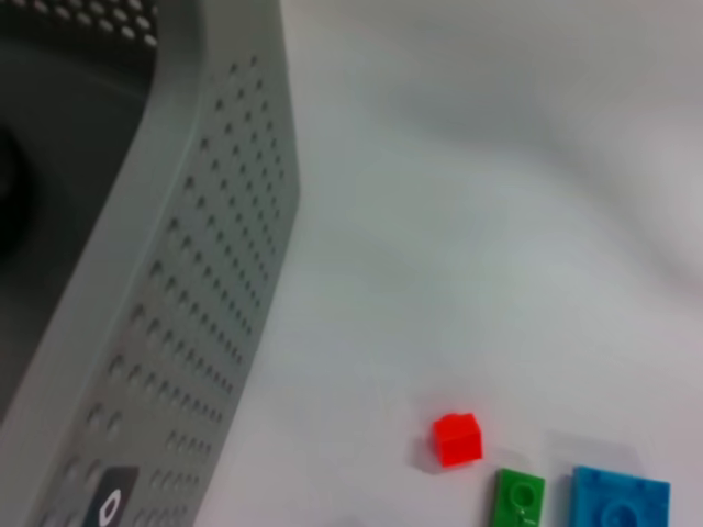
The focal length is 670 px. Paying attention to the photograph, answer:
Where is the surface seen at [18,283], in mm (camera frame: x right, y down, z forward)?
(-132, 6, 275)

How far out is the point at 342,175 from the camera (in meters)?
0.29

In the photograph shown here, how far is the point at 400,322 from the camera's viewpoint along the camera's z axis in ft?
0.88

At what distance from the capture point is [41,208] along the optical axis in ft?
0.93

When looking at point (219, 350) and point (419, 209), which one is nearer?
point (219, 350)

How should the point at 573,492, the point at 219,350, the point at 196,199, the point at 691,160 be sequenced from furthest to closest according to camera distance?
the point at 691,160
the point at 573,492
the point at 219,350
the point at 196,199

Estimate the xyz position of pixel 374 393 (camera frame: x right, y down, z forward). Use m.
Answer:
(0.012, 0.049, 0.259)

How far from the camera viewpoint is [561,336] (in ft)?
0.87

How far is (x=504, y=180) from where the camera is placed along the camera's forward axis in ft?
0.94

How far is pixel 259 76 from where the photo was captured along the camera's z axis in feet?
0.56

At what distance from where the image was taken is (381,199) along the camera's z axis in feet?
0.93

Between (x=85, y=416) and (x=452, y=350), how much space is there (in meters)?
0.17

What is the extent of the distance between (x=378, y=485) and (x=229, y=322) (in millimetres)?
93

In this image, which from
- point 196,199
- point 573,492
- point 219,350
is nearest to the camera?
point 196,199

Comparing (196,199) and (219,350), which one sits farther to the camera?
(219,350)

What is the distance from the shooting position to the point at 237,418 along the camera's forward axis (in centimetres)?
25.7

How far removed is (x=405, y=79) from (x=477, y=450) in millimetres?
164

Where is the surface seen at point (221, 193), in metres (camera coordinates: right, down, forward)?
(-0.030, -0.018, 0.165)

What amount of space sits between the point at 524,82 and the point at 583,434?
0.15 meters

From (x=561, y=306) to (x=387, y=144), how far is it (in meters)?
0.10

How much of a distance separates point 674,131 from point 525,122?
2.49 inches

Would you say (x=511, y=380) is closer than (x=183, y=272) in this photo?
No

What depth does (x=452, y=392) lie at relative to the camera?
258 millimetres
